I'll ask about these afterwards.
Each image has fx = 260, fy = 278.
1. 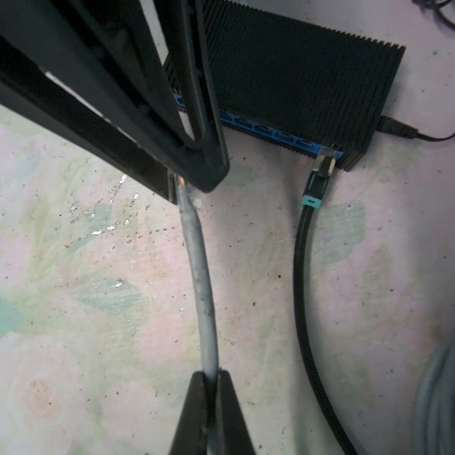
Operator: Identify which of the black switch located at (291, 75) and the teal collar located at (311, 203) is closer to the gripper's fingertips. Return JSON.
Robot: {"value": "teal collar"}
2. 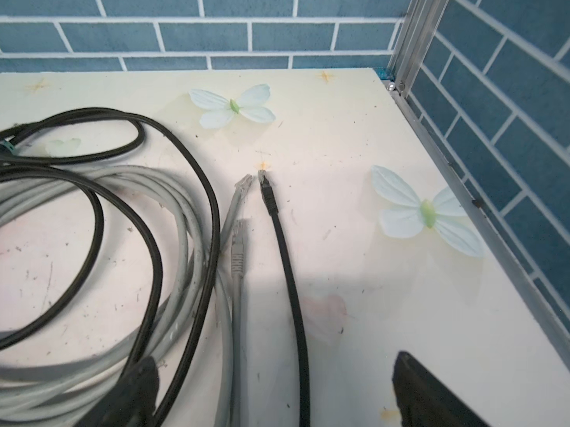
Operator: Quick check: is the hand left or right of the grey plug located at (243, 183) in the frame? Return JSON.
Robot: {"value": "right"}
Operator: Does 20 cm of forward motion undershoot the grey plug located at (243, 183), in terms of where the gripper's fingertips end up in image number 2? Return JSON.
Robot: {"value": false}
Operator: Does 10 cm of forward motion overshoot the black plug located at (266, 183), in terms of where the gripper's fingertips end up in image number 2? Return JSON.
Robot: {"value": false}
